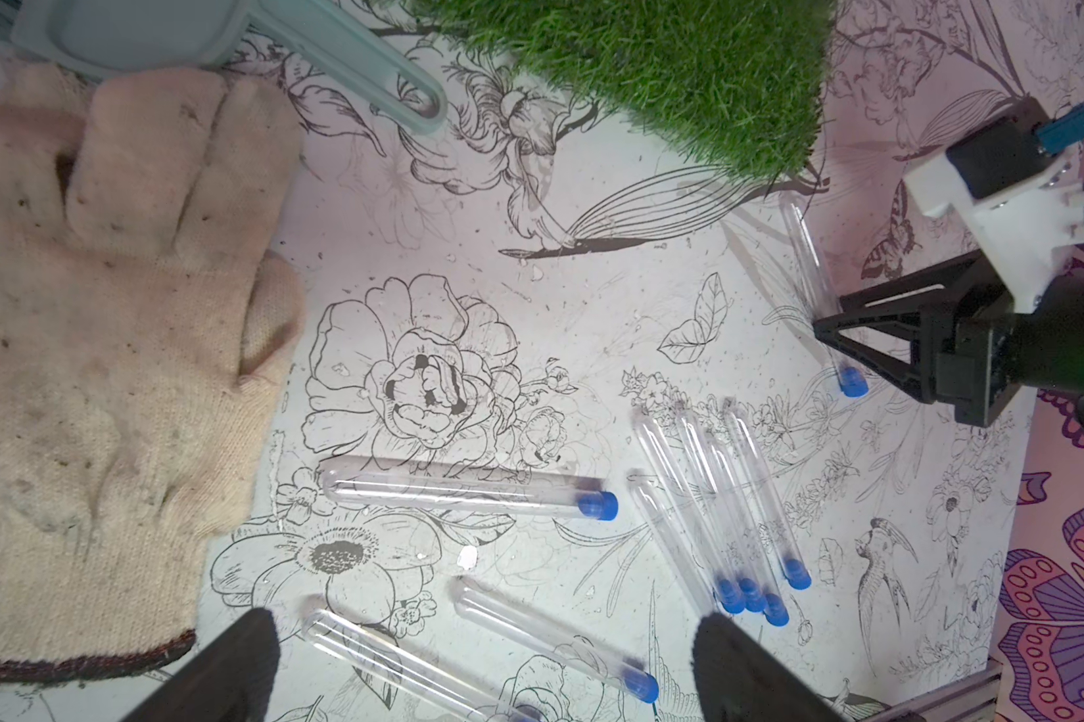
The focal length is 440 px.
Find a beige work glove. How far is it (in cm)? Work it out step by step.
Pixel: (96, 302)
Opposite edges: (90, 103), (90, 677)
Size in the image = 677 - 103 = 574 px
Physical size ≈ 18.9 cm
Distance = focal length × physical size / size in the image = 440 × 18.9 / 574 = 14.5 cm
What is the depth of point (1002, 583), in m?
0.554
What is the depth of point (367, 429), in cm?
20.5
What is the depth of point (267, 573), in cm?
19.4
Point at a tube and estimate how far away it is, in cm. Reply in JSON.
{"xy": [328, 631], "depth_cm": 20.4}
